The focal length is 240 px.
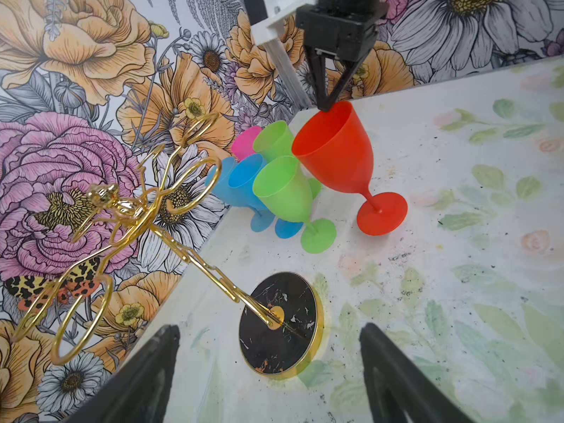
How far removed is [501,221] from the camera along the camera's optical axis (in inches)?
13.08

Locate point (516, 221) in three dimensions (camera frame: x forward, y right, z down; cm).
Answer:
(32.4, 30.0, 1.2)

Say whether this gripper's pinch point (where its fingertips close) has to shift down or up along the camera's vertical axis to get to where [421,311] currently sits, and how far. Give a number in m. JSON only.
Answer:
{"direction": "down", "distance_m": 0.071}

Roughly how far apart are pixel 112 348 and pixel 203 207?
1.332 feet

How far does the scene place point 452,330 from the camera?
0.967 ft

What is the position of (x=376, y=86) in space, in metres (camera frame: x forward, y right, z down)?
(0.719, 0.280, -0.352)

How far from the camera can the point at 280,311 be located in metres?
0.40

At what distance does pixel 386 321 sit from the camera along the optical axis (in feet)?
1.10

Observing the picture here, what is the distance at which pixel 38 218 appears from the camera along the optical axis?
18.26 inches

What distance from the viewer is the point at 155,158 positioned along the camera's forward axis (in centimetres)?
59.6

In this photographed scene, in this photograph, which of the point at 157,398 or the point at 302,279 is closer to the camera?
the point at 157,398

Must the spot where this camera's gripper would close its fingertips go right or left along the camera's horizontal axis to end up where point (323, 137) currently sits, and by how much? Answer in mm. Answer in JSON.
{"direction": "right", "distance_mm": 60}

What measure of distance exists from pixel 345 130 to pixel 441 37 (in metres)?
0.51

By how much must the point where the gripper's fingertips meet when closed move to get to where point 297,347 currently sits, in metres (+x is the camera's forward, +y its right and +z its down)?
(0.260, 0.028, 0.137)

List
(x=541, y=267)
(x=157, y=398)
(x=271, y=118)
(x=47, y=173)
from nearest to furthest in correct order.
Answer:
(x=157, y=398) < (x=541, y=267) < (x=47, y=173) < (x=271, y=118)

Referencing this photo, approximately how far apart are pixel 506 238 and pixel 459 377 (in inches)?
6.72

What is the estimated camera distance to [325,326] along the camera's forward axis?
0.37m

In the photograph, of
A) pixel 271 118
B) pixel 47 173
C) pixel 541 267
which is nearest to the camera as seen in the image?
pixel 541 267

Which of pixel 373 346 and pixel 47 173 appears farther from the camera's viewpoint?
pixel 47 173

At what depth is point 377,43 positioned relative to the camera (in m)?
0.63

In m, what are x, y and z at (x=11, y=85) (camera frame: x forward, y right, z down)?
(0.410, -0.508, -0.221)

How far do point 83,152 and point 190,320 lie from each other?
0.42m

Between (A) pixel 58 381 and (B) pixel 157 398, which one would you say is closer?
(B) pixel 157 398

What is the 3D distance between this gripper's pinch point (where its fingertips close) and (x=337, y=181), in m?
0.22

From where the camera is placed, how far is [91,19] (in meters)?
0.47

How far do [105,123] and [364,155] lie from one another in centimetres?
56.6

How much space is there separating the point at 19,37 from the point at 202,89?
14.22 inches
